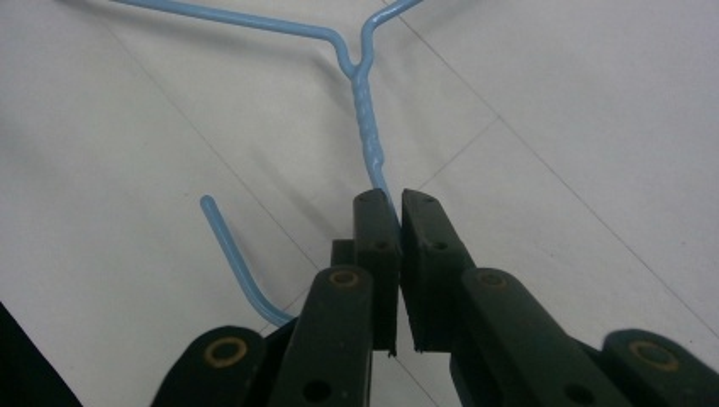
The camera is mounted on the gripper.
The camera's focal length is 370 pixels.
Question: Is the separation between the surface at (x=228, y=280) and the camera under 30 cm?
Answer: Yep.

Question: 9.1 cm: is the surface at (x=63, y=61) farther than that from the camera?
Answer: Yep.

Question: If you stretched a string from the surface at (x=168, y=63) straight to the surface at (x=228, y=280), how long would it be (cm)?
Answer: 9.4 cm.

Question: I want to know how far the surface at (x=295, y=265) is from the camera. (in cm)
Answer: 14.5 cm.

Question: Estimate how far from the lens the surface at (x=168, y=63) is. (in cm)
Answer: 15.3 cm.

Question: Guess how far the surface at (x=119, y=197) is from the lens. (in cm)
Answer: 15.2 cm.

